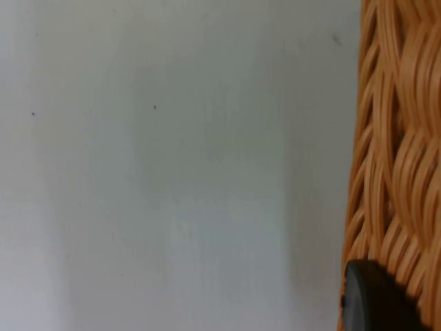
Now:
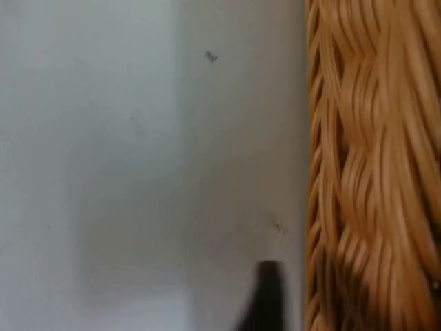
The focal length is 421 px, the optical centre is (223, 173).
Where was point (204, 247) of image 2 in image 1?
[295, 52]
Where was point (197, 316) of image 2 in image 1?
[290, 92]
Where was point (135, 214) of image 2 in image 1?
[261, 24]
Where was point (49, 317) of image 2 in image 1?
[220, 72]
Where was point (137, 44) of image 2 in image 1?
out of view
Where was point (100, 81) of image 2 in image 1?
out of view
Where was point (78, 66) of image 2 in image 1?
out of view
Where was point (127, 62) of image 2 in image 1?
out of view
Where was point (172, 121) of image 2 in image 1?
out of view
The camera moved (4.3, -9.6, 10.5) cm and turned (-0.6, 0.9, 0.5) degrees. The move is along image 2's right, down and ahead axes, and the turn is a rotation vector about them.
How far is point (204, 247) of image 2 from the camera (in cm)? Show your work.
In image 1: (295, 52)
Lens distortion: small
Corrected for the turn = (295, 52) rotated by (0.6, -0.9, -0.5) degrees = (287, 47)
Parallax in y = 47 - 247 = -200 px
Pixels from centre = 47 - 173 = -126 px
Depth = (focal length * move down - pixels from centre * move ahead) / parallax = (421 * (-9.6) - (-126) * 10.5) / (-200) = (-4041.6 - (-1323)) / (-200) = -2718.6 / (-200) = 13.6 cm
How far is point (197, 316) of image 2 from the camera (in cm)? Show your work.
In image 1: (290, 92)
Lens distortion: small
Corrected for the turn = (290, 92) rotated by (0.6, -0.9, -0.5) degrees = (283, 87)
Parallax in y = 87 - 316 = -229 px
Pixels from centre = 87 - 173 = -86 px
Depth = (focal length * move down - pixels from centre * move ahead) / parallax = (421 * (-9.6) - (-86) * 10.5) / (-229) = (-4041.6 - (-903)) / (-229) = -3138.6 / (-229) = 13.7 cm
